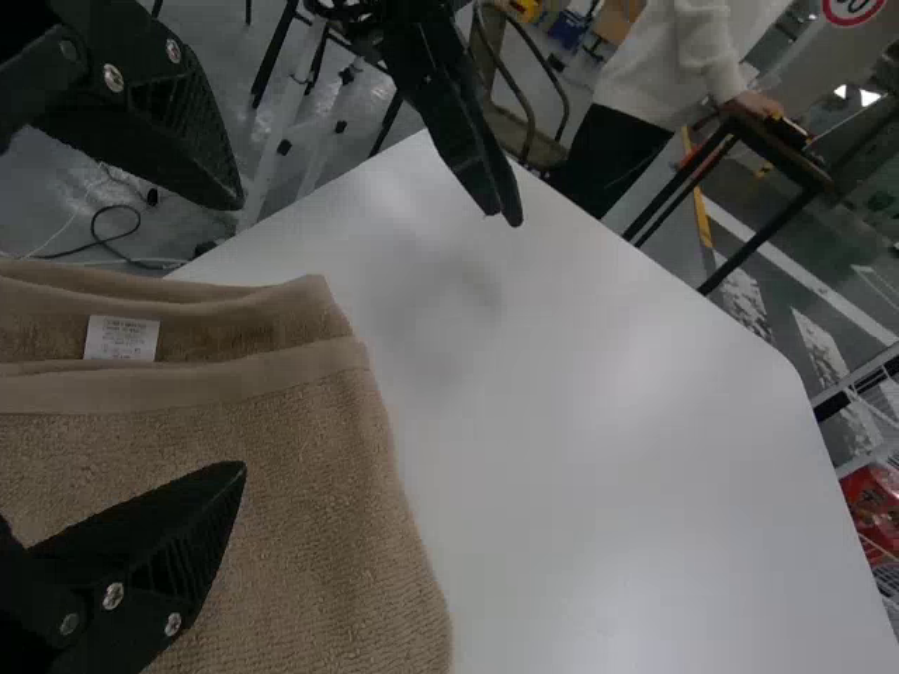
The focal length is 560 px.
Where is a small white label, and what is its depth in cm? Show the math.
Position in the image: (117, 337)
Endpoints: (120, 358), (123, 317)
Span in pixels = √((123 - 120)² + (358 - 317)²) = 41 px
Real span ≈ 2.0 cm
Distance from the camera = focal length · real span / span in pixels = 560 · 2.0 / 41 = 27.3 cm
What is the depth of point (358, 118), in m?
2.663
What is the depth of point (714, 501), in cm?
45.2
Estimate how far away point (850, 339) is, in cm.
432.4
